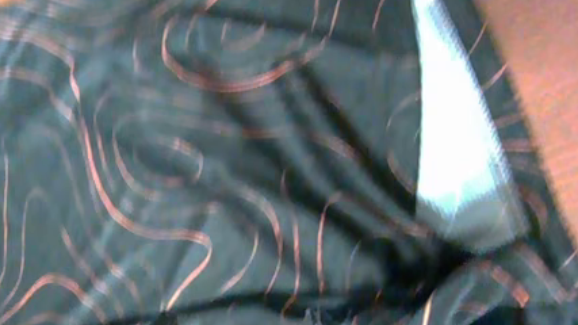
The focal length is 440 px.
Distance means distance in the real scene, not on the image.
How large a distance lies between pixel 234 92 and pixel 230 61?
0.016 m

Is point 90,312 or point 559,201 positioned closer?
point 559,201

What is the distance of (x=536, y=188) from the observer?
216 millimetres

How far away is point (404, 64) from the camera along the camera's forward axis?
0.720ft

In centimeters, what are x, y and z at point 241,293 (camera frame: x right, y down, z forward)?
(-2.7, 7.3, 24.0)

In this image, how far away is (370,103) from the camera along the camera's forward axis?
0.223 meters

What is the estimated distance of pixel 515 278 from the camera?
221mm

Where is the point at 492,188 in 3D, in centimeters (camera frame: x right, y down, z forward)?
(9.5, 1.3, 21.9)

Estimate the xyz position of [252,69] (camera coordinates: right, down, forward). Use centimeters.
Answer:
(-1.9, -4.8, 22.9)

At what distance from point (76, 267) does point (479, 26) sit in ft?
0.831

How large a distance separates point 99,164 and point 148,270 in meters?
0.068

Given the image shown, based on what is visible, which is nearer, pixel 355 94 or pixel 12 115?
pixel 355 94

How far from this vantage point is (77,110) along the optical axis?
0.800 feet

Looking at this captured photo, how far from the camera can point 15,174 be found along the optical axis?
0.253 m

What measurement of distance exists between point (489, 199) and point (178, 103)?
6.44 inches

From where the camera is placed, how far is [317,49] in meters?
0.224

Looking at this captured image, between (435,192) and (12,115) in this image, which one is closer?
(435,192)

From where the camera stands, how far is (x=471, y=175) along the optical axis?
220 mm

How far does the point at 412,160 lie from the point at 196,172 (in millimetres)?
111

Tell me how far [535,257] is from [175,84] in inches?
7.82

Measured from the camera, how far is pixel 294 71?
0.226m
